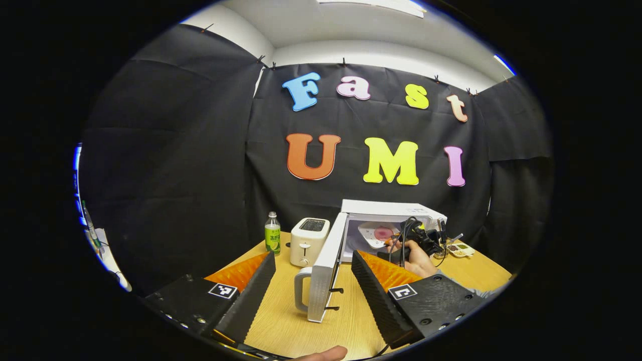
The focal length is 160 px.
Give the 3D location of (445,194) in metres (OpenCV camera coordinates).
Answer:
(0.786, 0.082, 0.779)

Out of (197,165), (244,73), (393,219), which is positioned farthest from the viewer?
(244,73)

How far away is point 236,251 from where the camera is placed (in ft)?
2.787

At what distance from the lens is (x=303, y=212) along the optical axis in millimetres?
895

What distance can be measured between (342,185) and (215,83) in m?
1.015

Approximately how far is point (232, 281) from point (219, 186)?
83.5cm

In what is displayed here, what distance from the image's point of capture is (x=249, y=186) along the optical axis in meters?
0.931

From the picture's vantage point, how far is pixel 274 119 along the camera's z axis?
0.917 metres

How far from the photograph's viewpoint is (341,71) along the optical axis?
2.901 ft

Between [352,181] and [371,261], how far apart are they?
0.770 metres

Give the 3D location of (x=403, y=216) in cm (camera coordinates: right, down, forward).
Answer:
(28.9, 13.1, 48.9)

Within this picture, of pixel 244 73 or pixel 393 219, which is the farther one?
pixel 244 73

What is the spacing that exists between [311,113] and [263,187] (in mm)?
594

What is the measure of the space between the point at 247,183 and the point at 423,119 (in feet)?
4.051

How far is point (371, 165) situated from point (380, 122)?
1.033 ft

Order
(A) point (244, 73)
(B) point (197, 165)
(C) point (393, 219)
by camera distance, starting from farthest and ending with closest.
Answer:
(A) point (244, 73), (B) point (197, 165), (C) point (393, 219)

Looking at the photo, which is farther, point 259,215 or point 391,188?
point 259,215

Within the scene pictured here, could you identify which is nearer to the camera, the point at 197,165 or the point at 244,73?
the point at 197,165

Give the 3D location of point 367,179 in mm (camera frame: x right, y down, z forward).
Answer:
(266, -19, 865)

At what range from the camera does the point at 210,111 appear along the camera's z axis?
632mm

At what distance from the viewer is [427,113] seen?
2.653ft

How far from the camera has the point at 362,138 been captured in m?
0.877

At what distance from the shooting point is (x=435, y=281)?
63 mm
